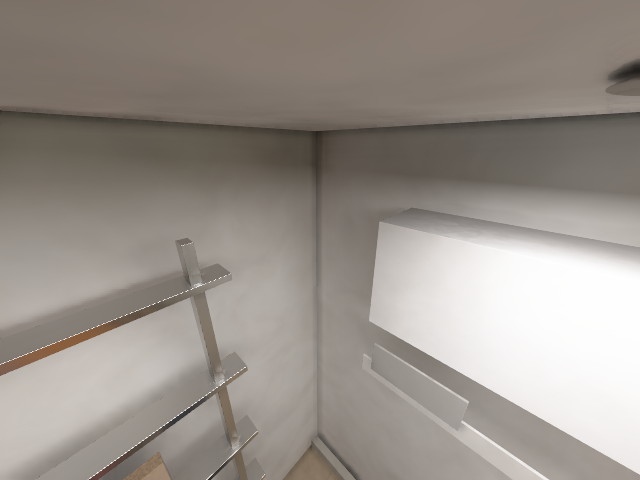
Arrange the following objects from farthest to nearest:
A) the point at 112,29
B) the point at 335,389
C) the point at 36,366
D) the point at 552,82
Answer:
the point at 335,389
the point at 36,366
the point at 552,82
the point at 112,29

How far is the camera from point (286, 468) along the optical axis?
2150 millimetres

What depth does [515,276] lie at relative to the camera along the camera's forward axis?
22.84 inches

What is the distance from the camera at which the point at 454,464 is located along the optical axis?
51.11 inches

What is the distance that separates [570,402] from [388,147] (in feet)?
3.344

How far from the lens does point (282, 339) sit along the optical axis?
1607 mm

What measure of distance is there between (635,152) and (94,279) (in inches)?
65.80

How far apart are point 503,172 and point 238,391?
5.827 feet

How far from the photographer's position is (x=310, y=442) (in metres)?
2.381

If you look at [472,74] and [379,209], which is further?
[379,209]

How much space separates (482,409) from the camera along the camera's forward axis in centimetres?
109.3

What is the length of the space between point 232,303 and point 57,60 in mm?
1136

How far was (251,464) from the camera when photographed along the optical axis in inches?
57.85

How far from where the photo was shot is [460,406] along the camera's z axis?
75.7cm

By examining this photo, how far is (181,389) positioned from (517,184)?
152.2cm

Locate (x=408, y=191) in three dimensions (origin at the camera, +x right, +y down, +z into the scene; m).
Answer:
(0.409, -0.224, 1.050)

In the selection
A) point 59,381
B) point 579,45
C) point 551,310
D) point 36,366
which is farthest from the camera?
point 59,381

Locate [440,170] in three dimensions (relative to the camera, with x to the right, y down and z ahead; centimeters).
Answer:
(49.6, -28.6, 93.5)

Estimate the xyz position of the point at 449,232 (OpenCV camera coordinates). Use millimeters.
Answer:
(403, -23, 707)

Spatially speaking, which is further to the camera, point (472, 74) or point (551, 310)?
point (551, 310)

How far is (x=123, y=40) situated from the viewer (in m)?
0.193

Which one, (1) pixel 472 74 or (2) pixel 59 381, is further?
(2) pixel 59 381

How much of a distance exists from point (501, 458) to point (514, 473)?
0.147 ft
